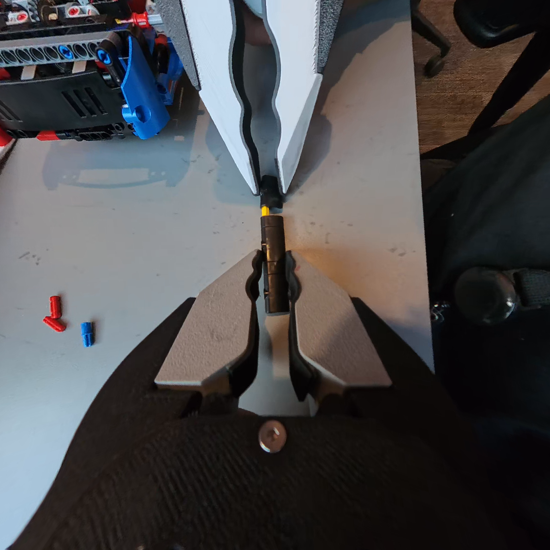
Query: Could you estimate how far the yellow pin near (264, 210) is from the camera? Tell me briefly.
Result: 15.7 cm.
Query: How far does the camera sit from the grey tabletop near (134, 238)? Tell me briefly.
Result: 16.7 cm or so.
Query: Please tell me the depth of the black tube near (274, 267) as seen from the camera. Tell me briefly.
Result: 14.6 cm.
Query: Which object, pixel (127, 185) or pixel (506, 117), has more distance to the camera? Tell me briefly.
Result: It's pixel (506, 117).
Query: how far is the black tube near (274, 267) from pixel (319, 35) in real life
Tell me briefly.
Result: Close to 11.6 cm.
